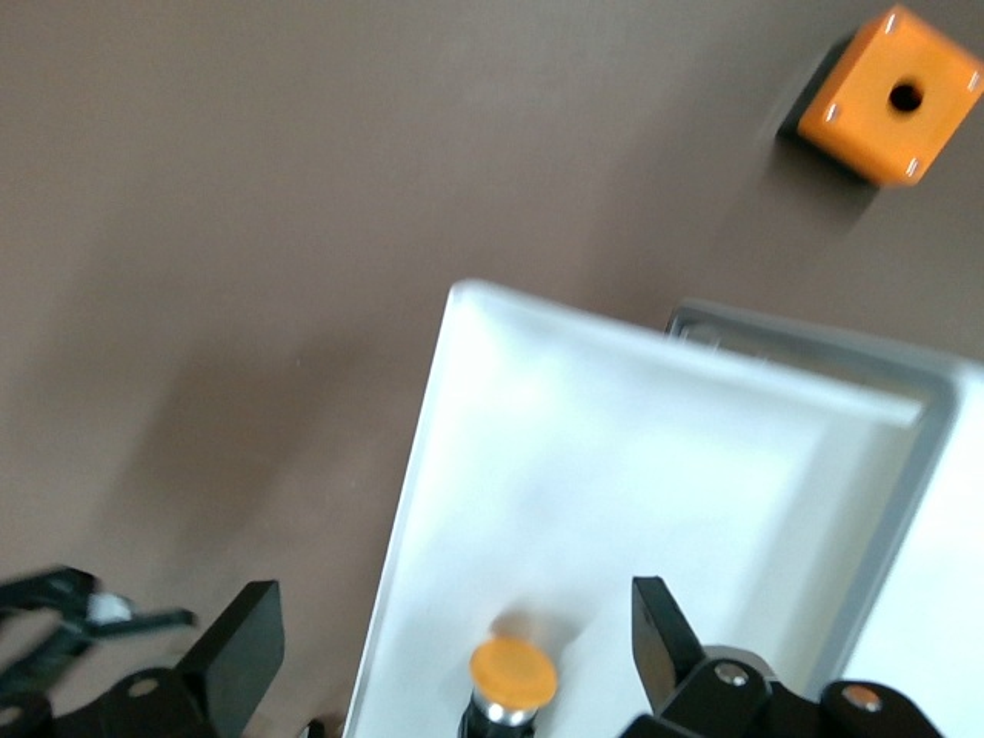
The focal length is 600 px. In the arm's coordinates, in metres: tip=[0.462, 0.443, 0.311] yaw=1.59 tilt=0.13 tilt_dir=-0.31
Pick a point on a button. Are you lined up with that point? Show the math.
Button: at (512, 677)
Spot straight below the gripper: (476, 463)
Gap right in the picture ~ 0.015 m
Gap up in the picture ~ -0.093 m
Picture right, in the arm's axes = (cos(yaw), sin(yaw)) = (cos(1.59), sin(1.59)) = (-0.019, 1.000)
Picture up, in the arm's axes = (-sin(yaw), cos(yaw)) = (-1.000, -0.019)
Move = gap right * picture right + gap up * picture up = 0.015 * (-0.019, 1.000) + (-0.093) * (-1.000, -0.019) = (0.093, 0.017) m
Target = tip + move = (0.462, 0.443) + (0.093, 0.017) = (0.555, 0.460) m
Distance to move = sqrt(0.093**2 + 0.017**2) = 0.095 m
Lined up (within 0.02 m)? 0.095 >= 0.02, so no
